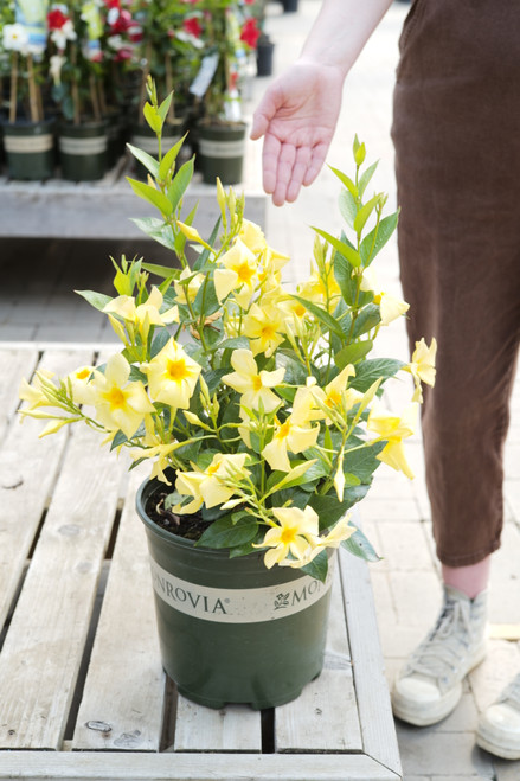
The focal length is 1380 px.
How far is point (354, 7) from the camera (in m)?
1.710
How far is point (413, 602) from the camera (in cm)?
232.3
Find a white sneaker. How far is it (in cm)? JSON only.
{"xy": [442, 660], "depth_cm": 203.6}
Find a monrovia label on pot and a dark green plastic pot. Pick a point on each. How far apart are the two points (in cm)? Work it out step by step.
Monrovia label on pot: pixel (238, 599), depth ~ 150.4 cm
Dark green plastic pot: pixel (233, 620), depth ~ 152.0 cm
Gap in the image plane ~ 2.6 cm
Depth gap = 152.0 - 150.4 = 1.6 cm
Total distance = sqrt(gap in the image plane**2 + depth gap**2) = sqrt(2.6**2 + 1.6**2) = 3.1 cm
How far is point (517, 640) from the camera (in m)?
2.222
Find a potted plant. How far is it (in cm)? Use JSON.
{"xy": [243, 429], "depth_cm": 143.1}
